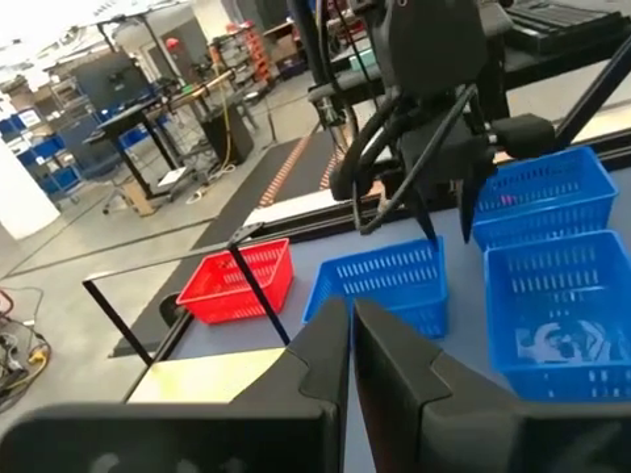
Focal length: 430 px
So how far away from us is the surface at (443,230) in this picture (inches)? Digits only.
23.9
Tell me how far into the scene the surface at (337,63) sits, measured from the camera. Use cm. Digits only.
106.6
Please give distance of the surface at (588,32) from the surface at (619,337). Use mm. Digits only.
710
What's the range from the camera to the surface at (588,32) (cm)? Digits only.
81.9
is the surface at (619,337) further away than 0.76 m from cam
no
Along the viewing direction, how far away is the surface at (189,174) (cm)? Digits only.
508.0
